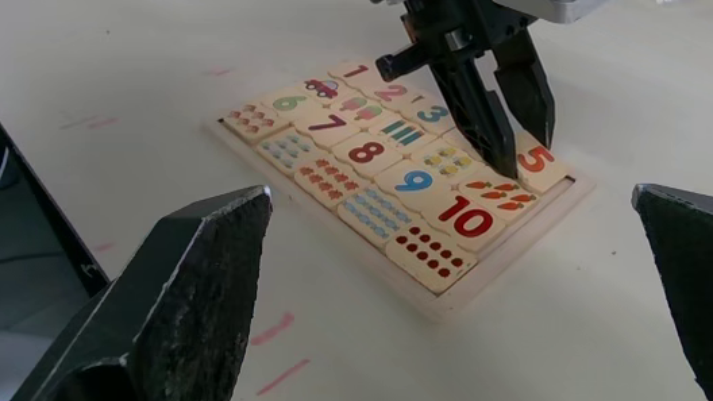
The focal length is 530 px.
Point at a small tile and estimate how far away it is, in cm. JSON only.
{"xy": [421, 250], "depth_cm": 24.8}
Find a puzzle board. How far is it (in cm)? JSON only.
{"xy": [365, 151], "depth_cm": 30.4}
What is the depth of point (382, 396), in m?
0.197
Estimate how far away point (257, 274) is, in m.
0.094
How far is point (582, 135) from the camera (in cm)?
32.1
